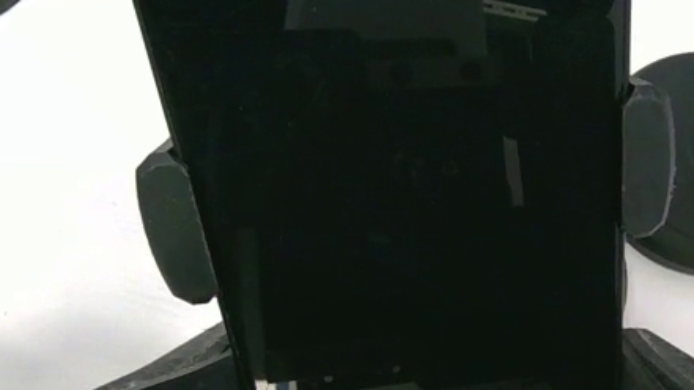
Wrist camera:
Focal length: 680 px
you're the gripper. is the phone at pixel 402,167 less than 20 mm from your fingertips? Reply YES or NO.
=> NO
